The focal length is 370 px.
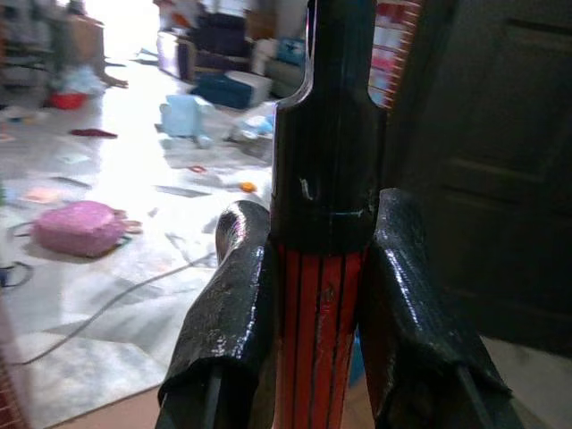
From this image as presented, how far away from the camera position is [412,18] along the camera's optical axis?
0.863 metres

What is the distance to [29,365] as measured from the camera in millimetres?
934

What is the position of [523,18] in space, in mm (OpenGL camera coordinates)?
(546, 451, -850)

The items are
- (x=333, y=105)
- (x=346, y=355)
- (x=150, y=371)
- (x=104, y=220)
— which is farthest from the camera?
(x=104, y=220)

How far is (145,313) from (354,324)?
3.910 ft

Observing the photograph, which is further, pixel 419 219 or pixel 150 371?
pixel 150 371

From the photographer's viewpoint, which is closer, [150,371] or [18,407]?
[18,407]

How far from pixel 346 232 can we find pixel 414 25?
0.955 meters

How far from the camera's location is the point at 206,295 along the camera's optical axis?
0.067 metres

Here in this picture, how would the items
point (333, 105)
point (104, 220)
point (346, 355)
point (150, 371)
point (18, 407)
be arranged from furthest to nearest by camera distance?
1. point (104, 220)
2. point (150, 371)
3. point (18, 407)
4. point (346, 355)
5. point (333, 105)

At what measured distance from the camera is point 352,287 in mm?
78

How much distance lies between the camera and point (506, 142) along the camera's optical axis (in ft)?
3.134

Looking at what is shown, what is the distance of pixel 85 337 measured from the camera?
1.030 metres

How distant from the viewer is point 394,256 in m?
0.071

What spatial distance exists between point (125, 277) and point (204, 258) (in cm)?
28.9

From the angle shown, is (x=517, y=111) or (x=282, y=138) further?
(x=517, y=111)

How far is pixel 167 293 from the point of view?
1.229 meters

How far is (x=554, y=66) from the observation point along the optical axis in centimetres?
86.8

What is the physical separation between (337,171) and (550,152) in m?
1.111

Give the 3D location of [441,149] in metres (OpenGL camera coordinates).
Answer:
(0.420, 0.171, -1.000)

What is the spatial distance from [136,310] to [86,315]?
0.141 m

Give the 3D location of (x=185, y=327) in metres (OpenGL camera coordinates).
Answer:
(-0.018, -0.020, -0.062)
